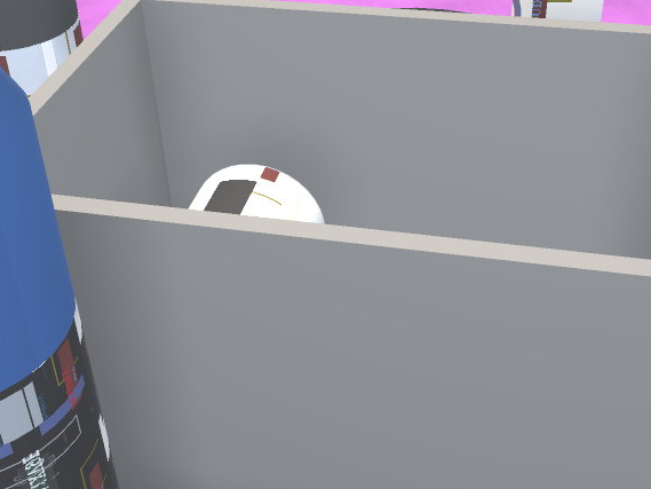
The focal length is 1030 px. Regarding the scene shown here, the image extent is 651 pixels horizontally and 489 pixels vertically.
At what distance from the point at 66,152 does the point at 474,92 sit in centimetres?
20.6

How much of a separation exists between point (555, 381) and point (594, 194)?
195mm

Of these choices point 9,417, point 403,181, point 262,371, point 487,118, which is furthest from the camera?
point 403,181

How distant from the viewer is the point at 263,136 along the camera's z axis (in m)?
0.578

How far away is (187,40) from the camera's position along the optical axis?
553mm

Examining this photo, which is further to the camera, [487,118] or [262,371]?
[487,118]

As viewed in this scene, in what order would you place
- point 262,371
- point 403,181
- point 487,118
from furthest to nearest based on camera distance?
point 403,181, point 487,118, point 262,371

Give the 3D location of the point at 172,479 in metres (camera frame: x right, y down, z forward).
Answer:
(-0.069, 0.106, 0.468)

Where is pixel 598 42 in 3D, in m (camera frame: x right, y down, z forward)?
(0.132, -0.097, 0.501)

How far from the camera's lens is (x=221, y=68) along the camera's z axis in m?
0.558

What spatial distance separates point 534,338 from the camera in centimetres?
37.1

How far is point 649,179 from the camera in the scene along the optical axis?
0.537 meters

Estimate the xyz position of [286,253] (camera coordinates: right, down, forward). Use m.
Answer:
(-0.014, 0.003, 0.375)

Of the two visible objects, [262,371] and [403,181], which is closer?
[262,371]

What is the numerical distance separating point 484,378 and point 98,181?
23.2 cm

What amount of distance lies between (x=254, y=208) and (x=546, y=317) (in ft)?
0.638

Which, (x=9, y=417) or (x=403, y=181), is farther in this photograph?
(x=403, y=181)

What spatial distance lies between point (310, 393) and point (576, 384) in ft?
0.343

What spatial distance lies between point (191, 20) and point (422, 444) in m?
0.261

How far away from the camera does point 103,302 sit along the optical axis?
412 millimetres

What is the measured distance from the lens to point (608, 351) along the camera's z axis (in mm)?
367

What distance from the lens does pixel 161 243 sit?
15.20 inches

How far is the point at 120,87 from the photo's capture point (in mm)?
532
